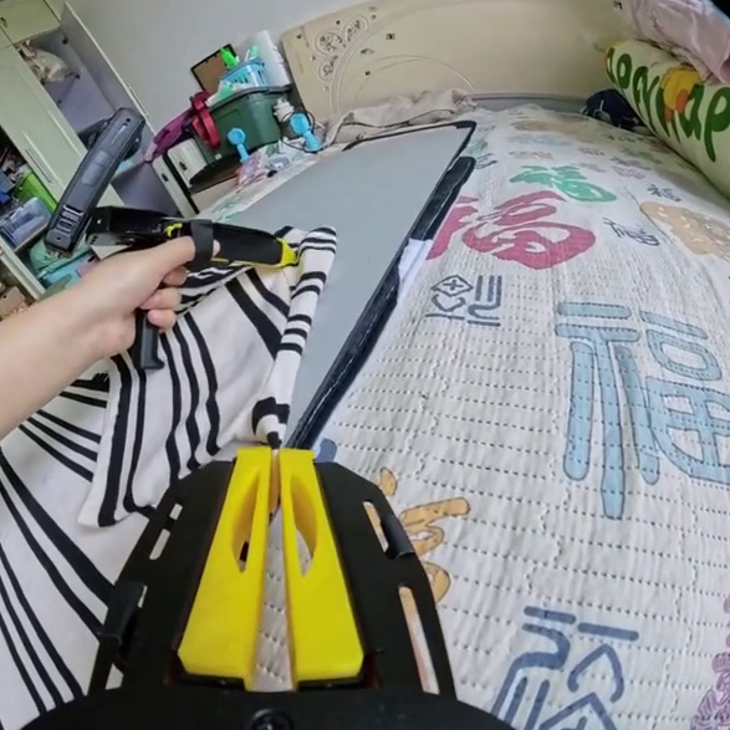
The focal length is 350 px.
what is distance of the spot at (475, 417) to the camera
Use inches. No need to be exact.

12 inches.

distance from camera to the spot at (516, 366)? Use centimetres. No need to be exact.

34 centimetres.

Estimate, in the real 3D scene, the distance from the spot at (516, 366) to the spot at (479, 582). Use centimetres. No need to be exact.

21 centimetres.

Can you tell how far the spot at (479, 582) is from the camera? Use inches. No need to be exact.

8 inches.

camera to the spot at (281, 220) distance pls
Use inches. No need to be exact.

35 inches.

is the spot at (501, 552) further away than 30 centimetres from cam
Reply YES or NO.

NO.

